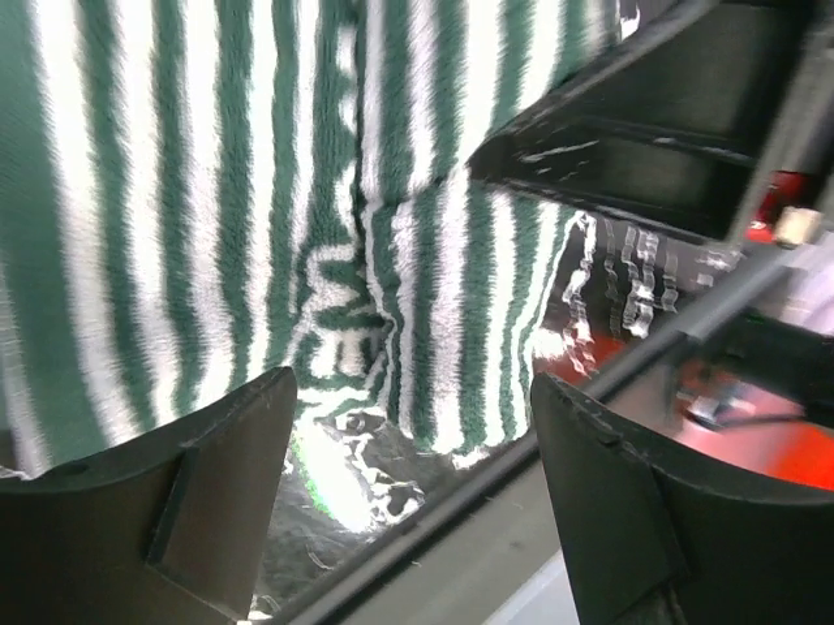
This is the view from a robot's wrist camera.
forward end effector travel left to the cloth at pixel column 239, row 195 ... 2.4 inches
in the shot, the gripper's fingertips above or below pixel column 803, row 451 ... above
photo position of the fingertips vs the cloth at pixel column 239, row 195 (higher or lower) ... lower
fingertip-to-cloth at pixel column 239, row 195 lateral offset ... 2.3 inches to the left
